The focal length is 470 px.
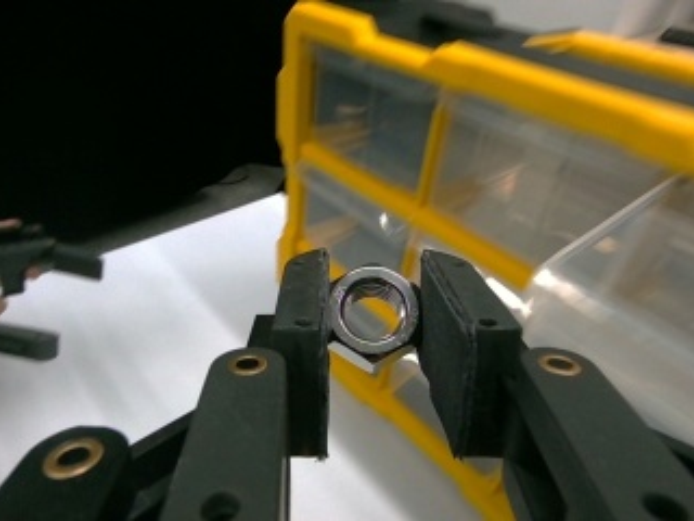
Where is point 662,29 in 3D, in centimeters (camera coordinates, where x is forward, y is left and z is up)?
(134.7, -89.0, 65.3)

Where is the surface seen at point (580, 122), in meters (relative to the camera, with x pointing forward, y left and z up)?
(0.210, -0.103, 0.061)

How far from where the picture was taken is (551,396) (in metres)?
0.062

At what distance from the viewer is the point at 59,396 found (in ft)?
1.358

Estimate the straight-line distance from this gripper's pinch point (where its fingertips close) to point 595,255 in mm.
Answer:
103

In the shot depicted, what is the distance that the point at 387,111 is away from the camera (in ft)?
1.000

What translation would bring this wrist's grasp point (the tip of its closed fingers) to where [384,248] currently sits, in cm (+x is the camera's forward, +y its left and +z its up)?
(23.4, -2.2, 1.5)

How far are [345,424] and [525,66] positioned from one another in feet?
1.045

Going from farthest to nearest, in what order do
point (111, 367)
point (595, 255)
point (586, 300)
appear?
point (111, 367) > point (595, 255) > point (586, 300)

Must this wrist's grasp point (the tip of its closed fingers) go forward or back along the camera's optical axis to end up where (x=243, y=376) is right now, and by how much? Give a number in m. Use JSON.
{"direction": "back", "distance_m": 0.047}

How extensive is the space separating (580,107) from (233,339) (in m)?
0.384

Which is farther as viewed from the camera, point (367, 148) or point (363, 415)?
point (363, 415)

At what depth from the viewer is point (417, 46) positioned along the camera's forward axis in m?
0.289

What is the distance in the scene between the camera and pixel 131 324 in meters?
0.488

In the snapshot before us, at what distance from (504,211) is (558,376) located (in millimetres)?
210

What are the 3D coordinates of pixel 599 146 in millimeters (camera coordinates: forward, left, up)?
(209, -110, 50)

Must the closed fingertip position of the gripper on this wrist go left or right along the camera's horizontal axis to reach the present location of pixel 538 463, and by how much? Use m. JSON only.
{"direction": "right", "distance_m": 0.022}

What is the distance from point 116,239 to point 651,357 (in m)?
1.543

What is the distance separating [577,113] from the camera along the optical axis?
21.0 centimetres

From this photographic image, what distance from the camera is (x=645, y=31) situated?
1.288 meters

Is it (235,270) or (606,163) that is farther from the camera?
(235,270)

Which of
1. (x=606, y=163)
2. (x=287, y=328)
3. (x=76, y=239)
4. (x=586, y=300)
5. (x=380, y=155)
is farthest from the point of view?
(x=76, y=239)

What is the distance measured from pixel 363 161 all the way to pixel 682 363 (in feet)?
0.824

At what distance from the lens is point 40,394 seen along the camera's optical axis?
0.414 m

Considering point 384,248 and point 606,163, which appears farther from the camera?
point 384,248

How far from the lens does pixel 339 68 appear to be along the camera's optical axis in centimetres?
30.7

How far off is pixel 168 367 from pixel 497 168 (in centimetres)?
35.5
